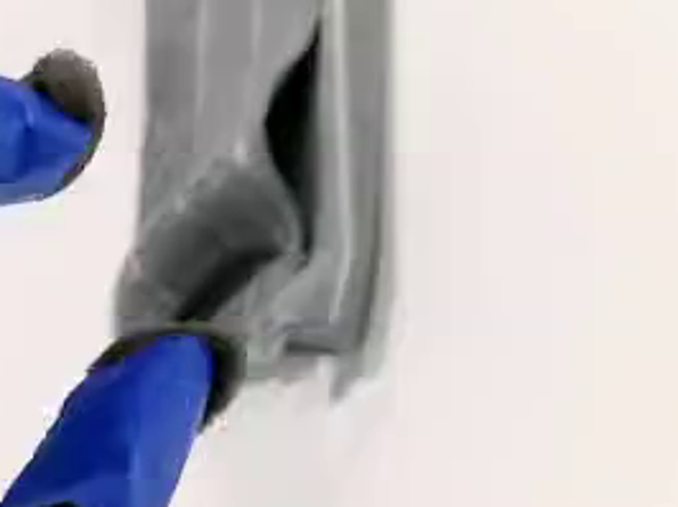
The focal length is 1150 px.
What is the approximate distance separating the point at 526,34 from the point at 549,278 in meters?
0.059

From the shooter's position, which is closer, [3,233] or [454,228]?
[454,228]

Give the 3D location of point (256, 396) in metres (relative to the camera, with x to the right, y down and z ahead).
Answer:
(-0.023, 0.040, 0.319)

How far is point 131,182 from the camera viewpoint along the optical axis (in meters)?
0.381

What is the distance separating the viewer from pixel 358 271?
11.53 inches

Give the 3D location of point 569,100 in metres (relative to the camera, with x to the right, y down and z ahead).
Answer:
(0.052, -0.035, 0.263)

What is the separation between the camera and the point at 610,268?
25.0 centimetres

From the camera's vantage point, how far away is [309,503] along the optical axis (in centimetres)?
29.7

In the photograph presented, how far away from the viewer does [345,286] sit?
0.956 feet

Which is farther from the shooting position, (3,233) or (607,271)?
(3,233)

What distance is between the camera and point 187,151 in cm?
34.8

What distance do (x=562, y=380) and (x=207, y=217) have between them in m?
0.113

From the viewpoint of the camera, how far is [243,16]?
34.0 centimetres

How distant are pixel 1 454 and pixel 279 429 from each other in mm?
147

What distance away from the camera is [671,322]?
237 millimetres

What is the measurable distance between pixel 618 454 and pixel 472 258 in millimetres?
60

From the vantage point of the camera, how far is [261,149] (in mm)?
310

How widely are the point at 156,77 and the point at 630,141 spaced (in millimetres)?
171

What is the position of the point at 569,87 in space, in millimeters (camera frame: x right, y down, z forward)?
(52, -38, 263)

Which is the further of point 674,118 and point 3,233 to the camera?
point 3,233
